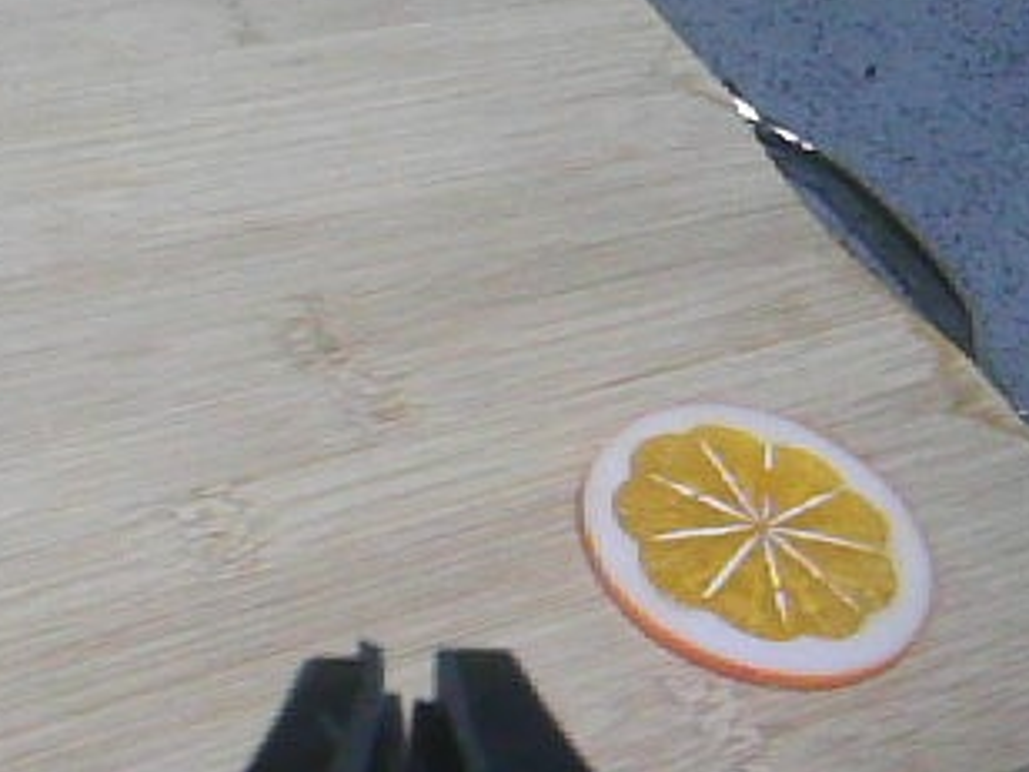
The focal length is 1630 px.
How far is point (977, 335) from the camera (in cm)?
33.5
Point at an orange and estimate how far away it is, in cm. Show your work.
Pixel: (743, 536)
Edges: (593, 464), (919, 627)
Apparent span = √((919 - 593)² + (627 - 464)²) = 364 px
Actual span ≈ 5.8 cm
Depth = focal length × actual span / apparent span = 1630 × 5.8 / 364 = 26.0 cm
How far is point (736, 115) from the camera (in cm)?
36.2
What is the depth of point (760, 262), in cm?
32.8
